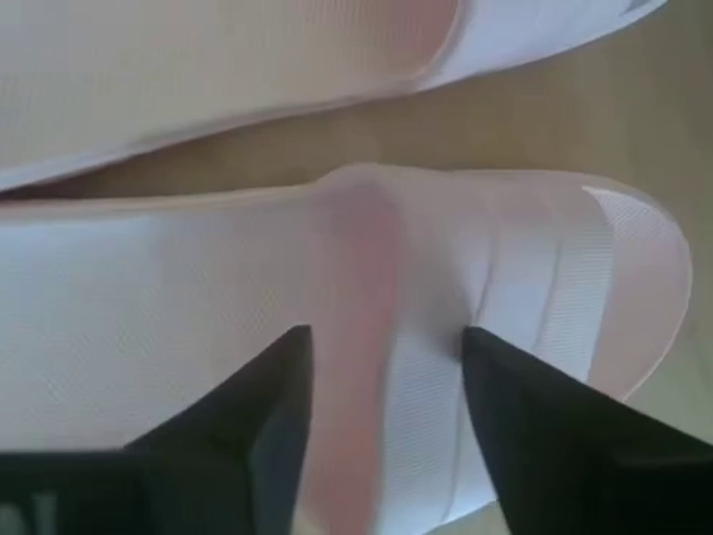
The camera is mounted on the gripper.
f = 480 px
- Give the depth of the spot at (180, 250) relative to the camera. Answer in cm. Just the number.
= 11.7
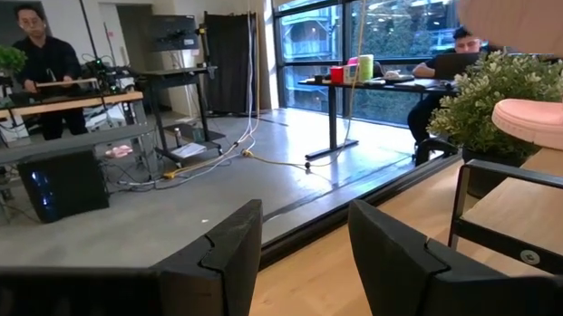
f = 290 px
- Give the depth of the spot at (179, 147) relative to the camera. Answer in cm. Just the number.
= 331.6
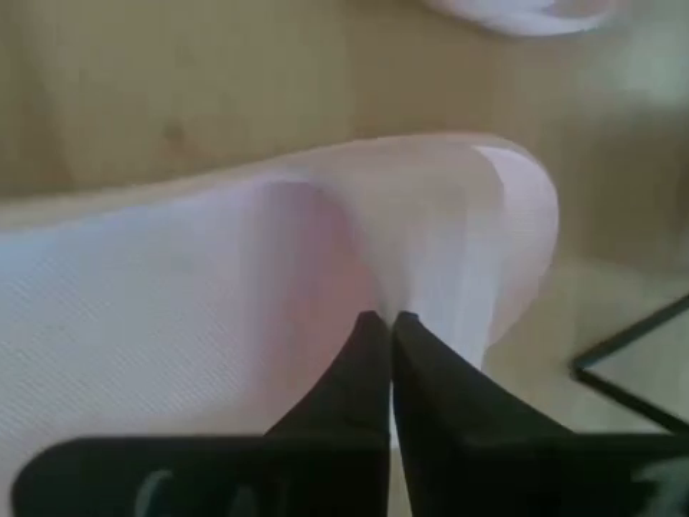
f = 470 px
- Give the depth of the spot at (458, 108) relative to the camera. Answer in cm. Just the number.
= 19.6
